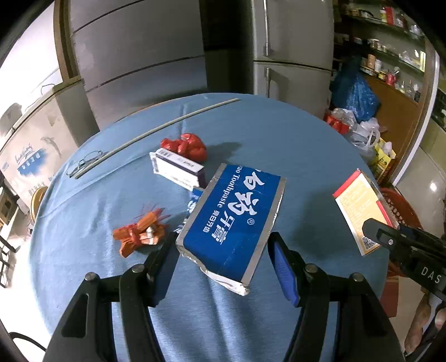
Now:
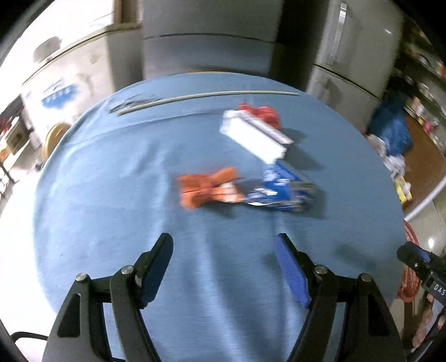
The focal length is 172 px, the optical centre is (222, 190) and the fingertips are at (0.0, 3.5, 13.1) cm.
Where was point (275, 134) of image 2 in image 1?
[185, 164]
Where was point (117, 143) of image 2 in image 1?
[78, 206]
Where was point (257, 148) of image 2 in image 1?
[181, 181]
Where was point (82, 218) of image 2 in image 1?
[64, 276]
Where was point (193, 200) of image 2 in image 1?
[125, 248]
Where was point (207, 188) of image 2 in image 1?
[134, 236]
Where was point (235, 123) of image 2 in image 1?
[159, 162]
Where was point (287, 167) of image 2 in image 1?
[203, 193]
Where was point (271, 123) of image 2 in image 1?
[193, 149]
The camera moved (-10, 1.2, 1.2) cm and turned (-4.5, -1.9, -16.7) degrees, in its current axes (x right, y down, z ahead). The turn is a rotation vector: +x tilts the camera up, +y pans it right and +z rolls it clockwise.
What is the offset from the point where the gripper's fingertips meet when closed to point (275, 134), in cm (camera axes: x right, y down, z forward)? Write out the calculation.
In image 1: (185, 164)
Lens distortion: small
With the camera's turn undone = (185, 164) rotated by (4.5, 1.9, 16.7) degrees = (201, 141)
Parallax in x = 201 - 275 = -74 px
Pixels from centre = 201 - 222 = -21 px
Depth = (focal length * move right - pixels from centre * move ahead) / parallax = (172 * (-10) - (-21) * 1.2) / (-74) = (-1720 - (-25.2)) / (-74) = -1694.8 / (-74) = 22.9 cm
Right of the camera: about 7.6 cm
Down from the camera: about -8.1 cm
From the fingertips = (right, down, depth) - fingertips = (7.6, -8.1, 22.9) - (0.0, 3.5, 13.1) = (7.6, -11.6, 9.8) cm
Would the fingertips close on that exact spot? no
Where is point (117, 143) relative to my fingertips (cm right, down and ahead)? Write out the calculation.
In image 1: (78, 206)
Lens distortion: too large to triangulate
Depth: about 25.5 cm
Right of the camera: about -18.7 cm
Down from the camera: about -8.3 cm
From the fingertips = (right, down, depth) - fingertips = (-18.7, -8.3, 25.5) - (0.0, 3.5, 13.1) = (-18.7, -11.8, 12.4) cm
Would the fingertips close on that exact spot? no
